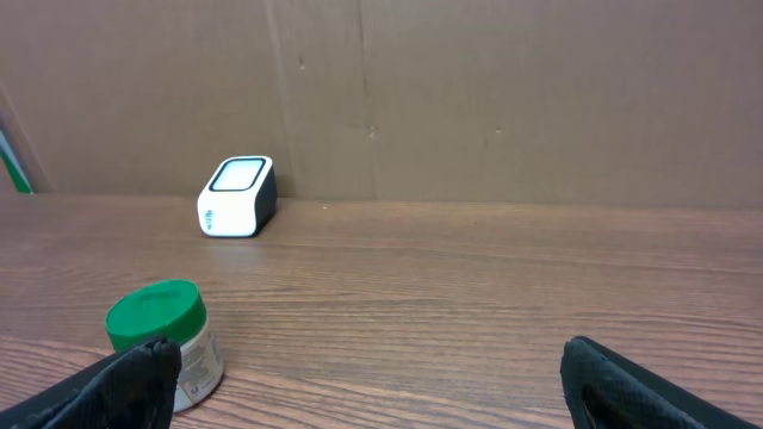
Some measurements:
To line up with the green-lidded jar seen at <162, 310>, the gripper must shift left.
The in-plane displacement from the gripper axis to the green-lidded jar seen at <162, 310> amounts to 0.161 m left and 0.113 m down.
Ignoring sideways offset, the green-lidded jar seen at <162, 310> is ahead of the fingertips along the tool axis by 0.157 m.
